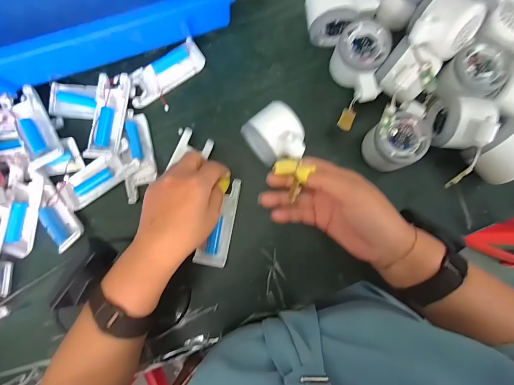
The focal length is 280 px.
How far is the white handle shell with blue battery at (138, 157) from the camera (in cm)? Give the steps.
Edges: (131, 112), (137, 201)
Real size ≈ 11.2 cm
Size in the image = √((137 - 131)² + (201 - 112)²) = 89 px
Distance from the camera = focal length · real size / size in the image = 280 · 11.2 / 89 = 35.2 cm
